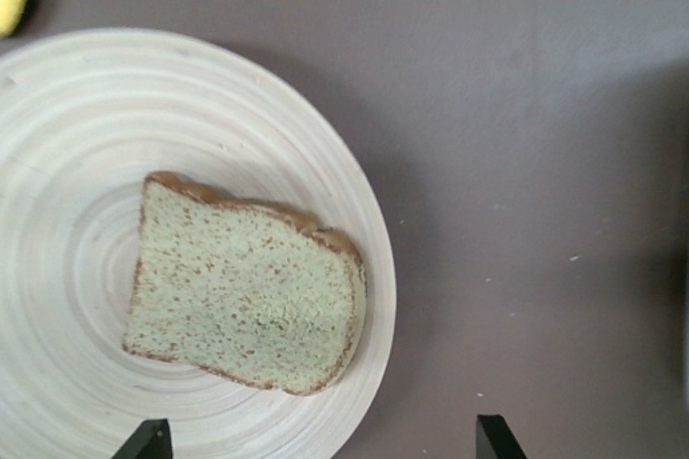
For the bread near (246, 296), the width is 14.3 cm.
The segment joining the bread near (246, 296) and the plate near (35, 183) has a length of 14.8 cm.
